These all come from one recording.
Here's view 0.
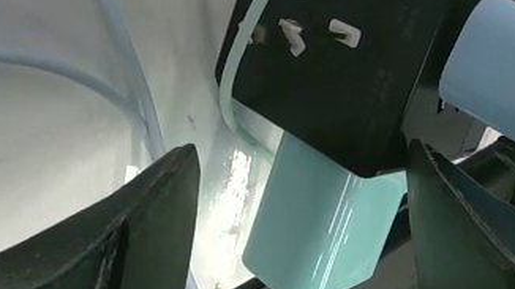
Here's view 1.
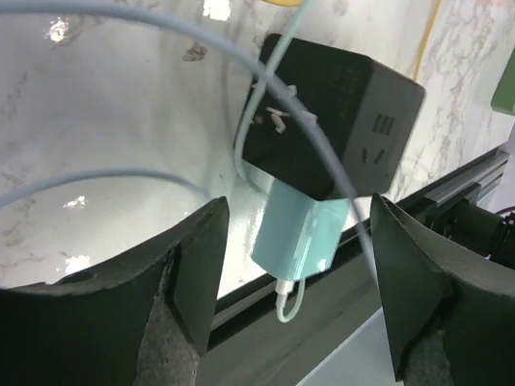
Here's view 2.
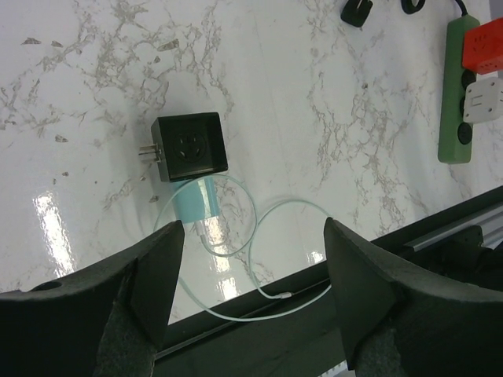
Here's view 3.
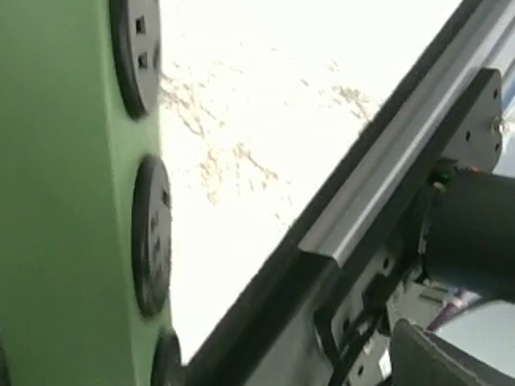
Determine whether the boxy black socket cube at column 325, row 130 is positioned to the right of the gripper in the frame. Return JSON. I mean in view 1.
{"answer": true}

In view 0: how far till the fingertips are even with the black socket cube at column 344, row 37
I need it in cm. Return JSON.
{"answer_cm": 2.1}

